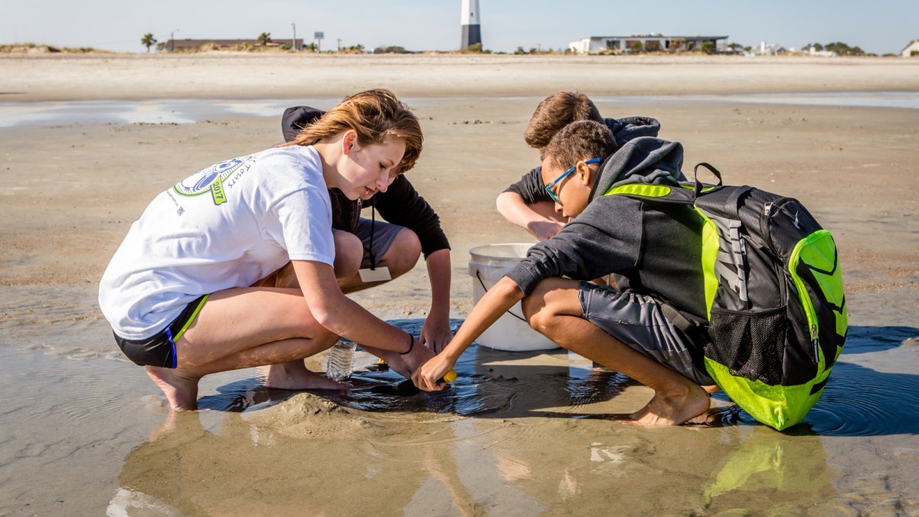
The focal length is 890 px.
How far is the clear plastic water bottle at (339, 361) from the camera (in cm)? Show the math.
Endpoints: (341, 340), (341, 382)
Physical span ≈ 17.1 cm
Span in pixels = 382 - 340 = 42 px
Depth = focal length · physical span / span in pixels = 890 · 17.1 / 42 = 362.4 cm
